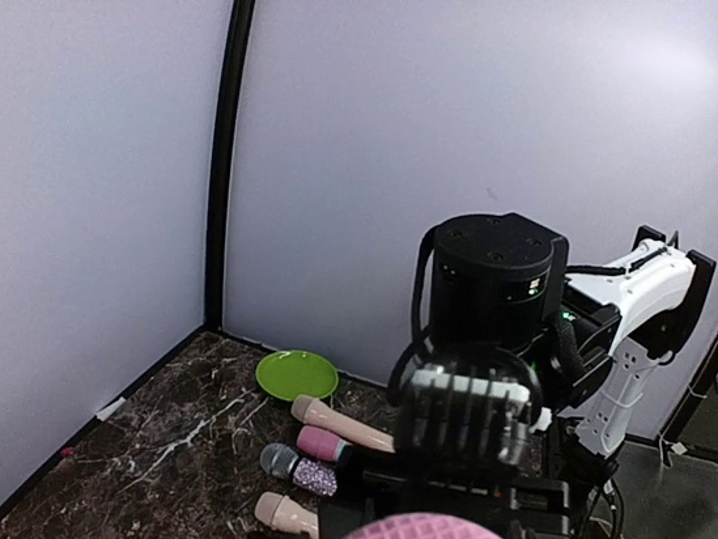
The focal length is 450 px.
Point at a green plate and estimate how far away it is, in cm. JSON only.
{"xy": [287, 373], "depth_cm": 81.1}
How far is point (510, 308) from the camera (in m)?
0.199
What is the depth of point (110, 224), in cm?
56.2
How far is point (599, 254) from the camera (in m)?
0.711
